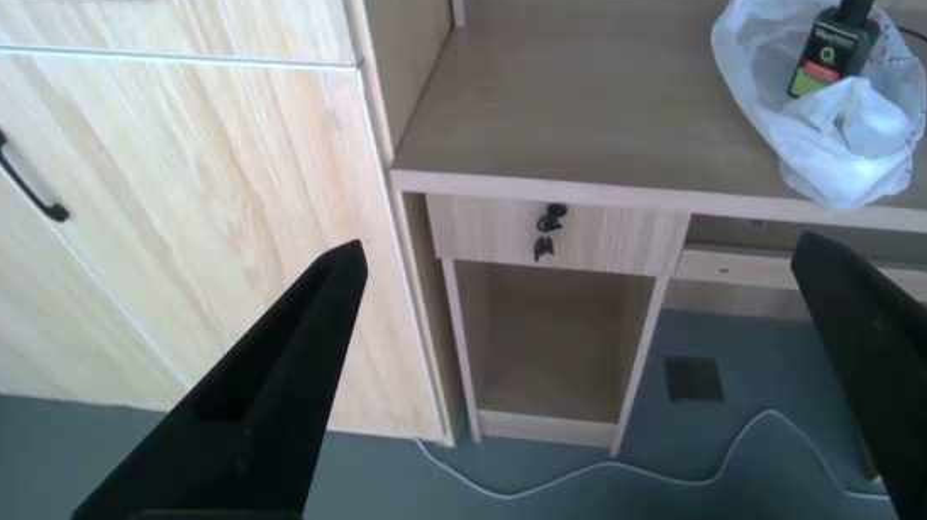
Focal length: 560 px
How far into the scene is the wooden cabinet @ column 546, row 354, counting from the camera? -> It's about 1000 millimeters away.
